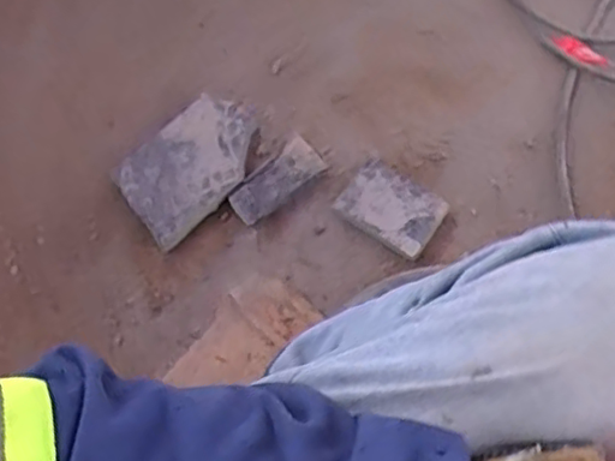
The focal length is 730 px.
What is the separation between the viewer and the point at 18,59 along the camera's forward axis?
1.041 metres

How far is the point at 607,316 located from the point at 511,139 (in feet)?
1.931

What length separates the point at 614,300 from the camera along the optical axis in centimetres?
30.9

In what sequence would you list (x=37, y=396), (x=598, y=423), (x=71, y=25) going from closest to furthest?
(x=37, y=396)
(x=598, y=423)
(x=71, y=25)

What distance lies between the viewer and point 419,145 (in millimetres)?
873

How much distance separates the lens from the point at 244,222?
0.852 m

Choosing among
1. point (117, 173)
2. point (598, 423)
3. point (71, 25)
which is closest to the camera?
point (598, 423)

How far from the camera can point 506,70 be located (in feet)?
2.906

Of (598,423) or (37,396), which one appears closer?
(37,396)

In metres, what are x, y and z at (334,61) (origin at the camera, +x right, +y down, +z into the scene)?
(0.034, -0.209, 0.906)

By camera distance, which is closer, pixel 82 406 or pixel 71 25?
pixel 82 406

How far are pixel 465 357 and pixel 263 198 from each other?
1.831 feet

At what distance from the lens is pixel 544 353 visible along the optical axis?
306 millimetres

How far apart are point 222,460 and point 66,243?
2.184 feet

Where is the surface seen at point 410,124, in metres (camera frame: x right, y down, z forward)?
(0.124, -0.128, 0.880)

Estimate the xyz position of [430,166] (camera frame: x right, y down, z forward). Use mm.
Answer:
(146, -76, 862)

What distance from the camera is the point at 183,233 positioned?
2.759ft

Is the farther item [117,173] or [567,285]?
[117,173]

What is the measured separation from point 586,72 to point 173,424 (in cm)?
76.2

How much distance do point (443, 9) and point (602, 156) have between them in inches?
10.54

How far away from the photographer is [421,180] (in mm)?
856

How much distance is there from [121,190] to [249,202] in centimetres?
14.6

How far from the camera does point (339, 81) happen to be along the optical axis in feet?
2.956
